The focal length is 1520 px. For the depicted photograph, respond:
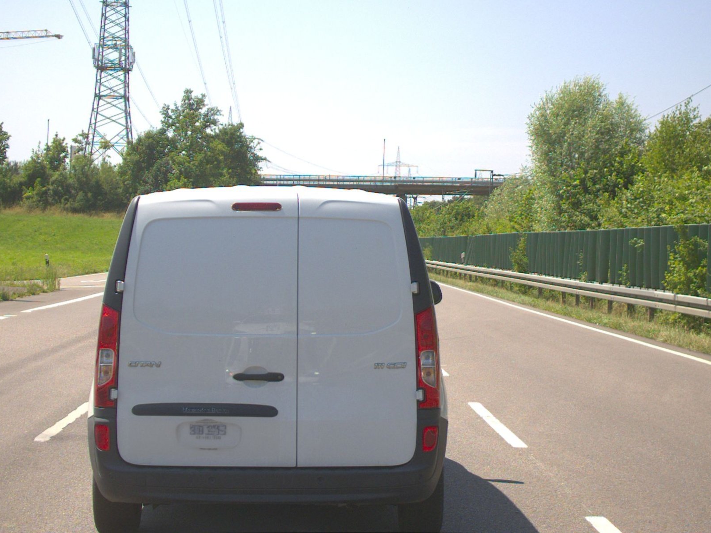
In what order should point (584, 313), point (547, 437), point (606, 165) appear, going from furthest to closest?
point (606, 165) > point (584, 313) > point (547, 437)

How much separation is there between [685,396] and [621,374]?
2.50 metres

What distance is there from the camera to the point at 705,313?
82.0 feet

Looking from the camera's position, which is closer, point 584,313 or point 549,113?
point 584,313

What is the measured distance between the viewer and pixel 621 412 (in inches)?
548

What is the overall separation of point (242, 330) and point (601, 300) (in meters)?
29.9

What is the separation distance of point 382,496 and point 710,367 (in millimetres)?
13169

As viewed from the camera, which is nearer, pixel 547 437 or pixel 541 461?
pixel 541 461

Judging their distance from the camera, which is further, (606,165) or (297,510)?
(606,165)

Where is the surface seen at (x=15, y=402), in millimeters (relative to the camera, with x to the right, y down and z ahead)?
(-3089, 1231, 13808)

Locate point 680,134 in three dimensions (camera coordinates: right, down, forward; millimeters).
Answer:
(9392, -3788, 44174)

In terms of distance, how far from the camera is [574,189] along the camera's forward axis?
5112cm

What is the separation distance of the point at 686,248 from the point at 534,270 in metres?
17.8

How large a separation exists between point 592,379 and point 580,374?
69 cm

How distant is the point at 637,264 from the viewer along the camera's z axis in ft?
105

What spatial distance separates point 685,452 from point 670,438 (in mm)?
648

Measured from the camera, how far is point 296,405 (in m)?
7.11

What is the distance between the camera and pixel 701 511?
8.74 meters

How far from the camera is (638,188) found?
4683 centimetres

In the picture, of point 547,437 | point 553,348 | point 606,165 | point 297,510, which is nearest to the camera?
point 297,510

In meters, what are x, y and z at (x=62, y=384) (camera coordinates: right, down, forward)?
(-3.03, 1.21, 15.68)

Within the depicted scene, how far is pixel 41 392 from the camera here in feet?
49.2

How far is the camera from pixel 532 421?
42.8 ft
